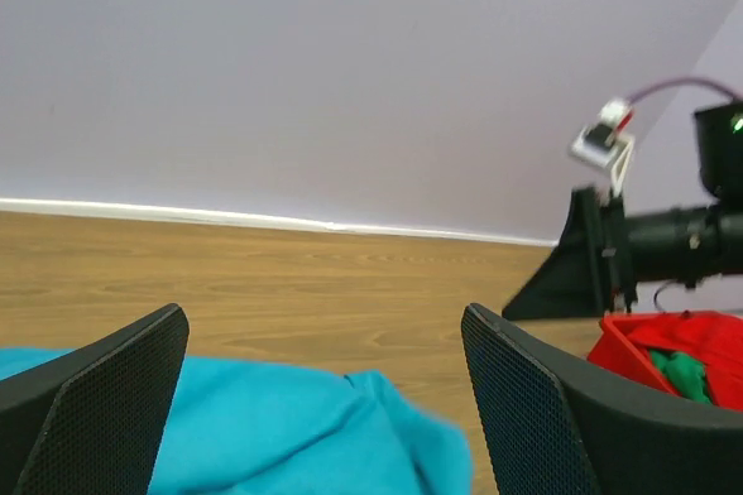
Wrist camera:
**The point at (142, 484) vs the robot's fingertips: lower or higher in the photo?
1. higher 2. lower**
2.

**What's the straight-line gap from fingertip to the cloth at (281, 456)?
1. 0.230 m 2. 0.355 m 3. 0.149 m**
2.

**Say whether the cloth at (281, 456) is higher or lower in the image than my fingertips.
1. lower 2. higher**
1.

